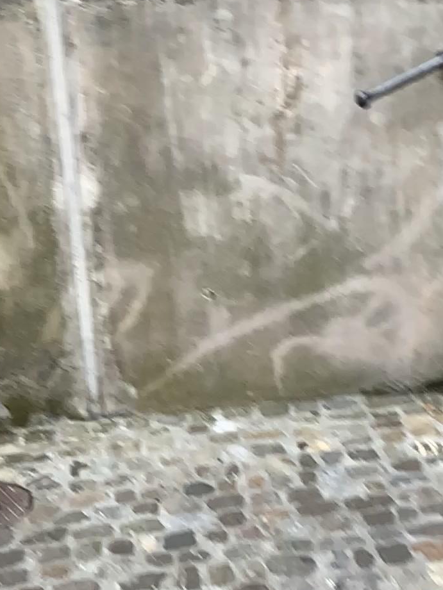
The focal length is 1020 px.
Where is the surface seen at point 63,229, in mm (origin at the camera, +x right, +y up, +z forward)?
(-486, 202, 3153)

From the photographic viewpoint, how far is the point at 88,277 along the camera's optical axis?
319 cm

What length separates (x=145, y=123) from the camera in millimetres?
3119

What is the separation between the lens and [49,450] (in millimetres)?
3041

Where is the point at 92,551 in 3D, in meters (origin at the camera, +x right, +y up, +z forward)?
(-0.31, -0.62, 2.49)

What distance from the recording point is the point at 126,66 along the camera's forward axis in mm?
3084

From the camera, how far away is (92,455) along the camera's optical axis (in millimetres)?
2986

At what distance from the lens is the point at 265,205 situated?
3195 millimetres

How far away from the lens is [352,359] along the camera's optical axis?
3.31 metres

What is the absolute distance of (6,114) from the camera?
309 cm

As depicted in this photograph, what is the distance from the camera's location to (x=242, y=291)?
3.24 metres
